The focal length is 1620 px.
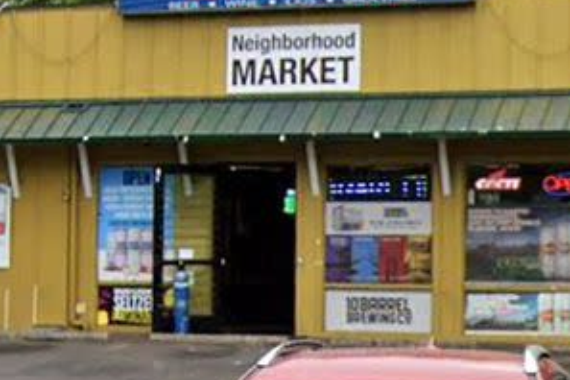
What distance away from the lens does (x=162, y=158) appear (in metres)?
25.0

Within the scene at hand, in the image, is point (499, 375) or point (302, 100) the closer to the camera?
point (499, 375)

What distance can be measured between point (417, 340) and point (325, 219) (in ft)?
7.41

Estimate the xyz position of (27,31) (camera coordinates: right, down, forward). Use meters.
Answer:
(-4.04, -2.49, 25.62)

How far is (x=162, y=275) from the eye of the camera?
981 inches

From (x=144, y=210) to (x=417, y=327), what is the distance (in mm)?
4673

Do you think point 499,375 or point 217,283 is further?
point 217,283

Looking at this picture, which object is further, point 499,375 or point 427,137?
point 427,137

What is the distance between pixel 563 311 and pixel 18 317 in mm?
8508

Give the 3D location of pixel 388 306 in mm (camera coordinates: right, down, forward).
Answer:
(1516, 1698, 23682)

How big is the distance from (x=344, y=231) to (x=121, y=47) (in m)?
4.54

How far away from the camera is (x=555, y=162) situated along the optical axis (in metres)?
23.0

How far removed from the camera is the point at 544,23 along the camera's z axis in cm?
2293

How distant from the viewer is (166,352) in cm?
2273

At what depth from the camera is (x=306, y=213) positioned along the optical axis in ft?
78.8

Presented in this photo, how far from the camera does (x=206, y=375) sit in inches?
787

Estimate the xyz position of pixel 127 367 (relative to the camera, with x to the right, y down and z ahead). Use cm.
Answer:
(-201, 228, 2091)

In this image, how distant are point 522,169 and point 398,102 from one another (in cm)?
204

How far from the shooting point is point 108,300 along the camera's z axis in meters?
25.2

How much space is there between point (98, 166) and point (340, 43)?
4.33 metres

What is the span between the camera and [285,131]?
909 inches
